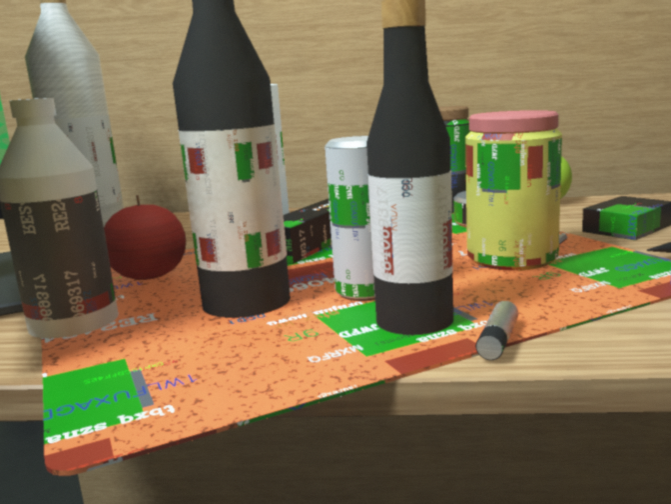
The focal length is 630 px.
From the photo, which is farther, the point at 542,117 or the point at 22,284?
the point at 542,117

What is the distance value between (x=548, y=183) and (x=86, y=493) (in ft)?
3.85

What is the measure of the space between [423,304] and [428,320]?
1.3 cm

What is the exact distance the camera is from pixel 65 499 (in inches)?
53.84

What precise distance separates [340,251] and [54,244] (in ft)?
0.72

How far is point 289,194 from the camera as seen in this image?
3.597 ft

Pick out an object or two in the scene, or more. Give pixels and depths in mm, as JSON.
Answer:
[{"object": "bottle", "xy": [409, 184], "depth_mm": 427}, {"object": "battery", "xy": [497, 331], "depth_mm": 409}, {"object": "box", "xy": [628, 217], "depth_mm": 663}]

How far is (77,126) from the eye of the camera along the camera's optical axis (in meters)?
0.82

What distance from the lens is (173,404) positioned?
38.4 centimetres

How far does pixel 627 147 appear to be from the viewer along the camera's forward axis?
3.303ft

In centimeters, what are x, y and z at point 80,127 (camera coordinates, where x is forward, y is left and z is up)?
(82.3, 32.5, 15.9)

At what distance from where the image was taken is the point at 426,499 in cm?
123.1

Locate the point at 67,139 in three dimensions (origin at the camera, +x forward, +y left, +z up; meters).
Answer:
(0.499, 0.207, 0.087)

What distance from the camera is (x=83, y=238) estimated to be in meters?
0.50

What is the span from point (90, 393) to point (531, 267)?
0.39 metres

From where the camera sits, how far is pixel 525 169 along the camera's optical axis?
1.811 feet
